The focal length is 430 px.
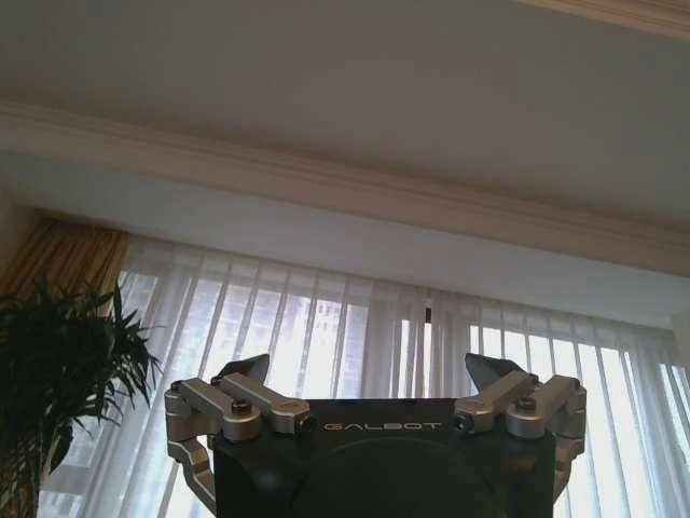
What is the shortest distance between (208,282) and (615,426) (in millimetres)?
2735

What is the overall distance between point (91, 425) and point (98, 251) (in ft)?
3.188

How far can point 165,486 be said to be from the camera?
84.83 inches

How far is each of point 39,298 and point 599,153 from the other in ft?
8.044

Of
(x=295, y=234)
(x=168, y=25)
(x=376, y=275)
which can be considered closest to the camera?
(x=168, y=25)

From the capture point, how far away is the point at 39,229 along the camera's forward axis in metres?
2.488

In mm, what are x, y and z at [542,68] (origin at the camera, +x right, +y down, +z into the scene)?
(680, -674, 1455)

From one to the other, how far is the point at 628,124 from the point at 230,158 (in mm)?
1682

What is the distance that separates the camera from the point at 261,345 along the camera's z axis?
8.312 ft

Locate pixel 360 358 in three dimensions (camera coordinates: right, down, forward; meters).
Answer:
(0.091, 0.582, 2.612)

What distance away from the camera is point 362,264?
8.316 feet

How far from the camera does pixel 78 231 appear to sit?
2531 mm

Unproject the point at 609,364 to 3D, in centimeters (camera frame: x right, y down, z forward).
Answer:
(179.7, 68.3, 286.8)

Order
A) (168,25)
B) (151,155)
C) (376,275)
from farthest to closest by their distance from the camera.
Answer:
(376,275) > (151,155) > (168,25)

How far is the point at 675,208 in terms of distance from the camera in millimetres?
2072

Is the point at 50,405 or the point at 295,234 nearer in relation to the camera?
the point at 50,405

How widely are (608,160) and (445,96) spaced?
2.646ft

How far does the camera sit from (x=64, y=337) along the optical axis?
1.568 meters

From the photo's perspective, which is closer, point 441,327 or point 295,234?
point 295,234

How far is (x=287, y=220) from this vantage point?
7.076 feet

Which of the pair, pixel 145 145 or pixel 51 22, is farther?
pixel 145 145

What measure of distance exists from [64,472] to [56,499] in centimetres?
12.1

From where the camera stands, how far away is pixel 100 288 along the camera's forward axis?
93.32 inches
